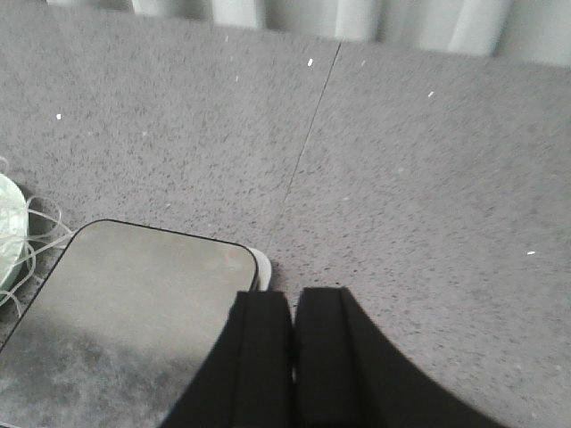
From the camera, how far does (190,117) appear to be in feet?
1.485

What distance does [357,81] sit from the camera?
483 millimetres

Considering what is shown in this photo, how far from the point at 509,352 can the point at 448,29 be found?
366 mm

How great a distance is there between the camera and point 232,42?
535mm

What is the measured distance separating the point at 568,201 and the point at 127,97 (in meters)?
0.435

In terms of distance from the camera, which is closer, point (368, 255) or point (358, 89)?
point (368, 255)

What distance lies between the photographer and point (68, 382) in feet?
0.838

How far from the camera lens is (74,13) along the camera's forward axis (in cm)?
58.3

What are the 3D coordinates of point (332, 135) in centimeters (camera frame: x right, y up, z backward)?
(4.9, 6.7, -43.2)

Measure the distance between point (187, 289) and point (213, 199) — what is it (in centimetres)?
11.2

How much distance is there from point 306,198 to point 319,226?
3.2 cm

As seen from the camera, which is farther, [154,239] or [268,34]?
[268,34]

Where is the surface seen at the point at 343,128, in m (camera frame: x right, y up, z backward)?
(0.060, 0.074, -0.437)

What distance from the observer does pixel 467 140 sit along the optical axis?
42.2cm

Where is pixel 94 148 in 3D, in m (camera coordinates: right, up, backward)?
(-0.182, 0.053, -0.426)

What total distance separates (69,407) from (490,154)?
1.265 feet

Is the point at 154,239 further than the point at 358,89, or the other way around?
the point at 358,89

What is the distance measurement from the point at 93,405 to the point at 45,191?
0.218m

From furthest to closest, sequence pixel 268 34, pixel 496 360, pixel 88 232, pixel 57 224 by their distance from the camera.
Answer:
1. pixel 268 34
2. pixel 57 224
3. pixel 88 232
4. pixel 496 360

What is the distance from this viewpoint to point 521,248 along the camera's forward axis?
34.6cm

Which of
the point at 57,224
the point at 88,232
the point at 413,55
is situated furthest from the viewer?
the point at 413,55

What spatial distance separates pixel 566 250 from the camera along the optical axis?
0.344 m

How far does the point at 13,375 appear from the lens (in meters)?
0.258
